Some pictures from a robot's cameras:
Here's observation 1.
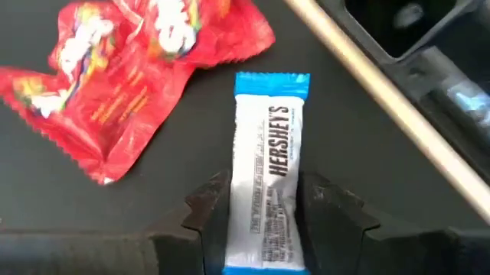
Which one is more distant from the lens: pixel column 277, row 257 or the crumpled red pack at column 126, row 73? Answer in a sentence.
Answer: Measured from the camera, the farther of pixel column 277, row 257 and the crumpled red pack at column 126, row 73 is the crumpled red pack at column 126, row 73.
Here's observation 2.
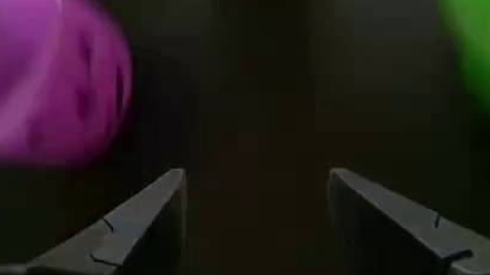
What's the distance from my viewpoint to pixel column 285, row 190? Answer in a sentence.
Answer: Seen from the camera, pixel column 285, row 190 lies at a depth of 31.9 centimetres.
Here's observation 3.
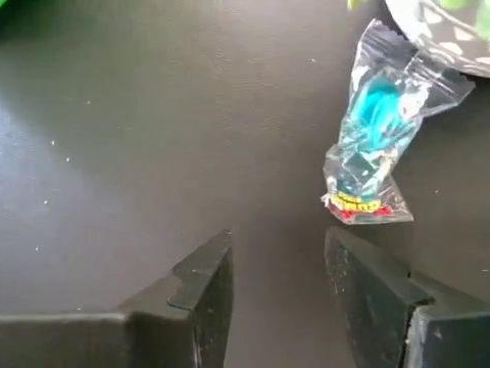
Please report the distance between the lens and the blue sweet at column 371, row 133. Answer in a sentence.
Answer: Looking through the camera, the blue sweet at column 371, row 133 is about 10.5 centimetres away.
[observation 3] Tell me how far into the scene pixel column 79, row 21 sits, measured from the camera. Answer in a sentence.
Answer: The estimated depth of pixel column 79, row 21 from the camera is 16.3 centimetres.
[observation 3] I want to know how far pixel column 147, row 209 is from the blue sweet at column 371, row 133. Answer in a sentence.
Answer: Measured point to point, pixel column 147, row 209 and the blue sweet at column 371, row 133 are 9.7 centimetres apart.
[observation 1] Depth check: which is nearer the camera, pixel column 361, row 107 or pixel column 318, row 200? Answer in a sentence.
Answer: Of pixel column 361, row 107 and pixel column 318, row 200, nearest the camera position is pixel column 318, row 200.
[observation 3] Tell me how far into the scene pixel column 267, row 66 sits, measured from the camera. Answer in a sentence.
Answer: Judging by eye, pixel column 267, row 66 is 13.7 centimetres from the camera.
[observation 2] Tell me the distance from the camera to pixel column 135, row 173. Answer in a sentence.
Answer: The z-distance from the camera to pixel column 135, row 173 is 36.9 centimetres.
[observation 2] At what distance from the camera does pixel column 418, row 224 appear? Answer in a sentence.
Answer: Seen from the camera, pixel column 418, row 224 lies at a depth of 7.5 centimetres.
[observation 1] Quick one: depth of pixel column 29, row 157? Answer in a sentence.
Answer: The camera is separated from pixel column 29, row 157 by 11.5 centimetres.
